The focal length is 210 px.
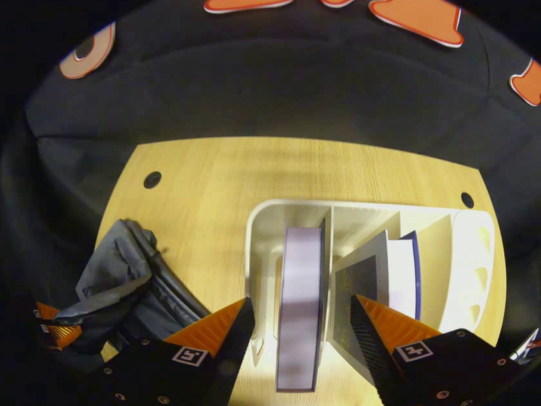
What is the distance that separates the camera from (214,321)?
102mm

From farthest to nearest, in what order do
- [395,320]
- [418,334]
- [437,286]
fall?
1. [437,286]
2. [395,320]
3. [418,334]

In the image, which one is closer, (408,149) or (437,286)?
(437,286)

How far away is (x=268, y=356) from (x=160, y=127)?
0.61 m

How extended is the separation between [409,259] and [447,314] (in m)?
0.15

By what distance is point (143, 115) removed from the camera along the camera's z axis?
38.2 cm

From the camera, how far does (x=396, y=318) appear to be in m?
0.09

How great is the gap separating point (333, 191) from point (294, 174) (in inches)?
3.57

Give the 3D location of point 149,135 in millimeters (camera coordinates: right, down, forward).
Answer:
(-337, -214, 470)

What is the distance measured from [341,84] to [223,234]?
0.38 m

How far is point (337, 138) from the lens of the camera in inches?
17.74

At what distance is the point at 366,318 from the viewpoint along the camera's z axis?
96 mm

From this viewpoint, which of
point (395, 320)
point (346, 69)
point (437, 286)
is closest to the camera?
point (395, 320)

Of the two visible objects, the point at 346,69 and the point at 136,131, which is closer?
the point at 346,69

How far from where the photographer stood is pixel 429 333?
5.9cm

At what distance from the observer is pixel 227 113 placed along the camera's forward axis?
1.304 feet

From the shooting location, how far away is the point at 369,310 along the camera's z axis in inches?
4.11

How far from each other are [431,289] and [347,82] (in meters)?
0.39

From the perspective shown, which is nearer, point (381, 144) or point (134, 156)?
point (381, 144)

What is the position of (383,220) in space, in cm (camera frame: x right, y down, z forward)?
(14.1, 2.4, 23.0)

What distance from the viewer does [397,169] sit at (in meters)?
0.43

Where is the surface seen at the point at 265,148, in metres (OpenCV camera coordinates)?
(-0.013, -0.145, 0.471)

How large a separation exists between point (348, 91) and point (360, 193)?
0.23 metres
